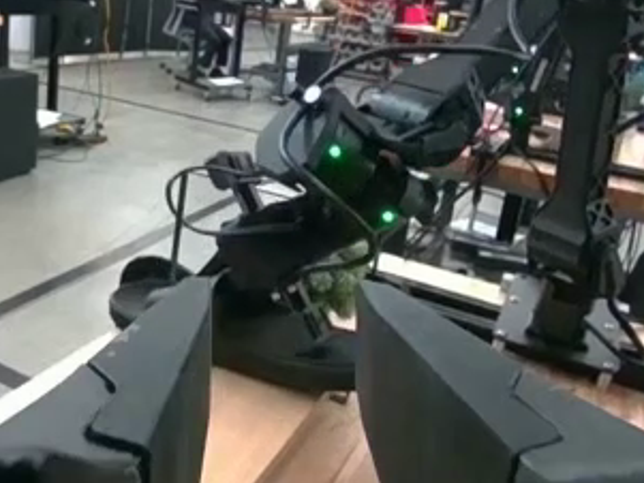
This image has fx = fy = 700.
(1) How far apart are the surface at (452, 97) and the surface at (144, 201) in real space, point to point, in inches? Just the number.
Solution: 124.3
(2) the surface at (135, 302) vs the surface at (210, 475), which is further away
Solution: surface at (135, 302)
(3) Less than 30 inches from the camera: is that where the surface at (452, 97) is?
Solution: yes
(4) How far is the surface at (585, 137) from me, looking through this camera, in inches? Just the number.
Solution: 25.5
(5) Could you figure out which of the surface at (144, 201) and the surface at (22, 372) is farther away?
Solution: surface at (144, 201)
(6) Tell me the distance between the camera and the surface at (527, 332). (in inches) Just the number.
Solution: 32.3
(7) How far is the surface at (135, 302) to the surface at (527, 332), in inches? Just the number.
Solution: 17.2
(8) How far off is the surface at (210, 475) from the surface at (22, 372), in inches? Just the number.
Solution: 69.6
